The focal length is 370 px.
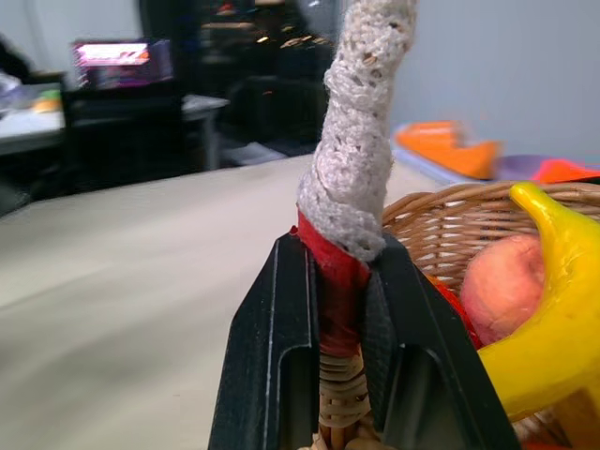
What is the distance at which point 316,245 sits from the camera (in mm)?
73

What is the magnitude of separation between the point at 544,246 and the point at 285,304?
0.469 feet

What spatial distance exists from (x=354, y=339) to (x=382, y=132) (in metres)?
0.043

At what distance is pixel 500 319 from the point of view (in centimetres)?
18.0

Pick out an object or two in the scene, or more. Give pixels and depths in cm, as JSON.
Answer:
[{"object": "banana", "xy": [558, 309], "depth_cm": 13.8}, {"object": "peach", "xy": [502, 280], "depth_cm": 18.3}, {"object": "handle", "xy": [355, 178], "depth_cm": 7.0}]

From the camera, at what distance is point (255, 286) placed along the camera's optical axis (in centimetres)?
6.9

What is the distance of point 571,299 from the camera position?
13.9cm

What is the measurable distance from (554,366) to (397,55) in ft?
0.387

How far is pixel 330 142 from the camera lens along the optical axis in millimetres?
72

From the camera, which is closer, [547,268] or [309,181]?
[309,181]

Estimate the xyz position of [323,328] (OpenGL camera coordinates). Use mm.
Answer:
(6, -22, -77)

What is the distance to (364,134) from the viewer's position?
7.0 cm

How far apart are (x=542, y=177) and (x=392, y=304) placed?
41.3cm

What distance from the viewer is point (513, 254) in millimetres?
190

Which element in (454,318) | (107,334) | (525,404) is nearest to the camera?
(454,318)

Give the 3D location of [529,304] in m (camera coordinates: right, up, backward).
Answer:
(0.109, -0.038, -0.173)

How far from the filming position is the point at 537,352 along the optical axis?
0.419ft

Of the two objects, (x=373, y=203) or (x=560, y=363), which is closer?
(x=373, y=203)
